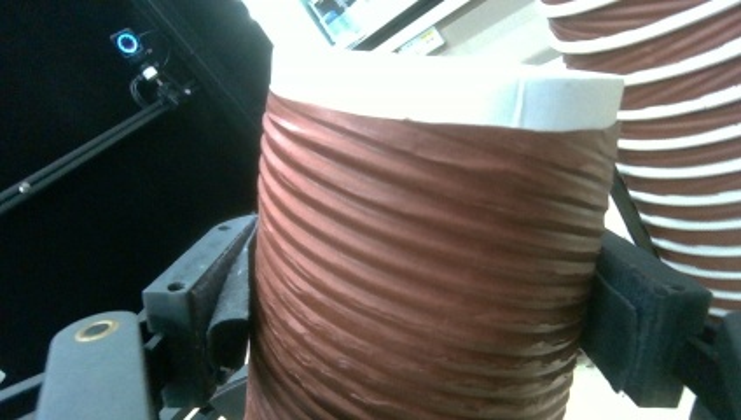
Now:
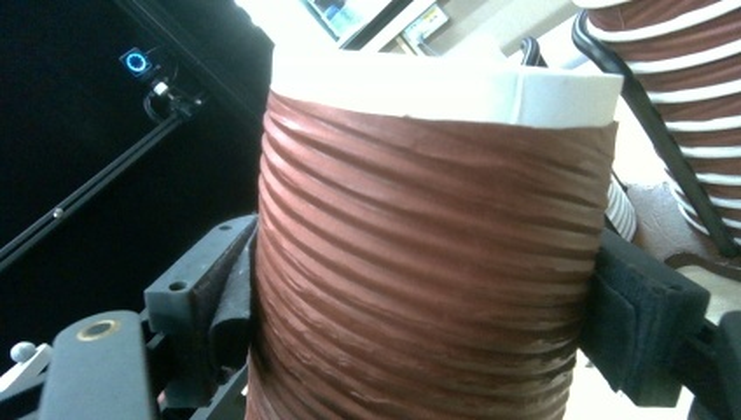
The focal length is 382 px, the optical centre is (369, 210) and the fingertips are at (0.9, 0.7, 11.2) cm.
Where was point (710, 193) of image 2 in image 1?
[640, 210]
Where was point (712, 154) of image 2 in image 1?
[647, 174]
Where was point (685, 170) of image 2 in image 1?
[620, 187]
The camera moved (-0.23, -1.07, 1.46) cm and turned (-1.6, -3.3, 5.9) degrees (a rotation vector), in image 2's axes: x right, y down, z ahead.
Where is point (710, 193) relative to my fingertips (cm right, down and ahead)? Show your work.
Same point in image 1: (640, 210)
Lens distortion: small
Corrected for the turn = (640, 210) rotated by (1.6, 3.3, -5.9) degrees = (673, 169)
Shift in x = 673 - 710 = -37 px
Pixels from centre = 673 - 369 = 304 px
Depth = (focal length * move right - pixels from centre * move ahead) / shift = (382 * (-0.23) - 304 * 1.46) / (-37) = (-87.86 - 443.84) / (-37) = -531.7 / (-37) = 14.4 cm
Right of the camera ~ 13.0 cm
Down from the camera ~ -0.7 cm
From the fingertips = (right, down, depth) - fingertips = (13.0, -0.7, 14.4) - (0.9, 0.7, 11.2) = (12.1, -1.4, 3.2) cm
Between the fingers? no
